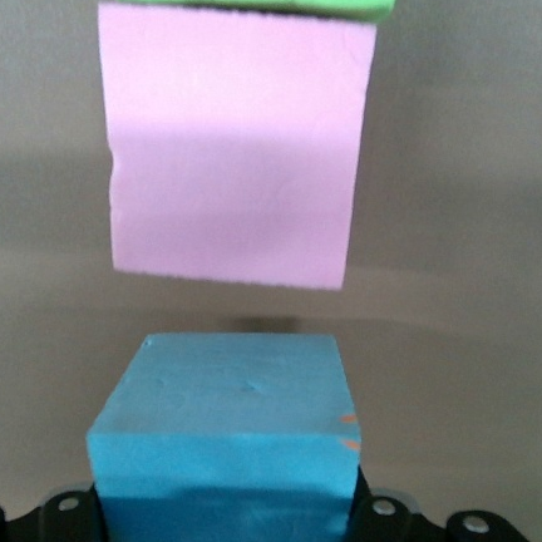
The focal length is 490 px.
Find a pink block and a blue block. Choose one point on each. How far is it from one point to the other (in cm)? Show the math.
Pink block: at (236, 108), depth ≈ 10.8 cm
Blue block: at (225, 435), depth ≈ 10.2 cm
Offset across the image ≈ 7.1 cm
Depth offset = 10.8 − 10.2 = 0.6 cm
Total distance = √(offset across the image² + depth offset²) = √(7.1² + 0.6²) = 7.1 cm
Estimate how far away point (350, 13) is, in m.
0.102
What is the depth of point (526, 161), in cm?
16.8
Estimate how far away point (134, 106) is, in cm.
10.8
